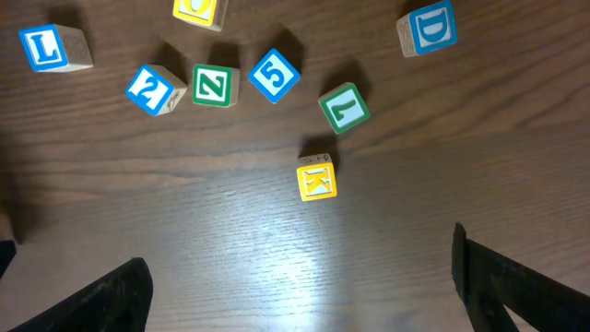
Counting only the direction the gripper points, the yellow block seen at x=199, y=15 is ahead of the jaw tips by 16.9 cm.
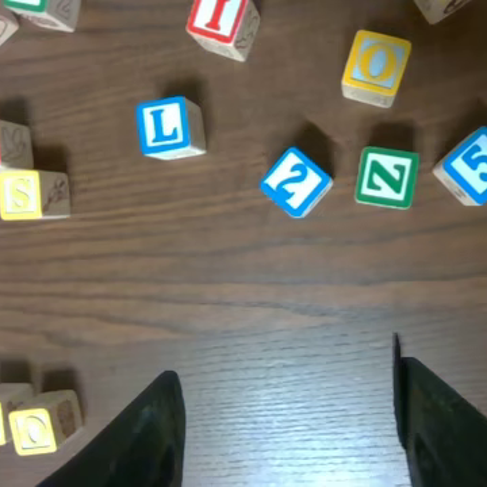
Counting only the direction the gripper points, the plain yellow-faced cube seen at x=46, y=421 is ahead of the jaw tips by 13.5 cm.
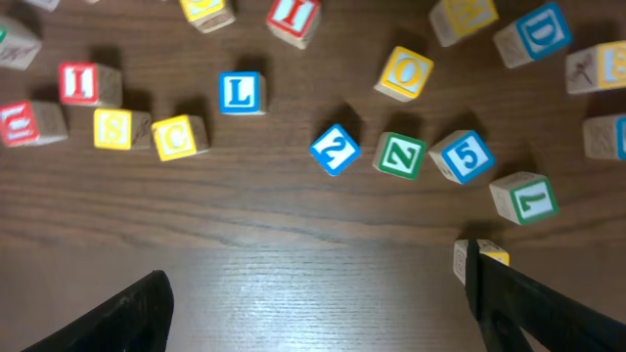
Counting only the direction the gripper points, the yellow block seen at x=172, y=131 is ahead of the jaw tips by 16.3 cm.
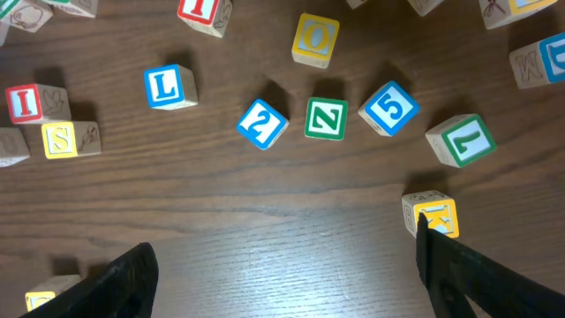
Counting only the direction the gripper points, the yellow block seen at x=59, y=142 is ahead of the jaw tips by 15.2 cm.
